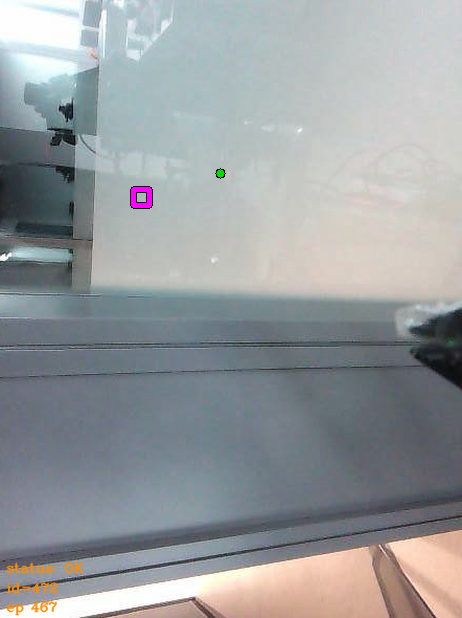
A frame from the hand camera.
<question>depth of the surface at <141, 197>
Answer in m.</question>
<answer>Approximately 0.428 meters.</answer>
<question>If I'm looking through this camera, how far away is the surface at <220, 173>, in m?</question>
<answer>Approximately 0.436 meters.</answer>
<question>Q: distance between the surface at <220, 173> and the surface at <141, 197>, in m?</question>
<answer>Approximately 0.075 meters.</answer>
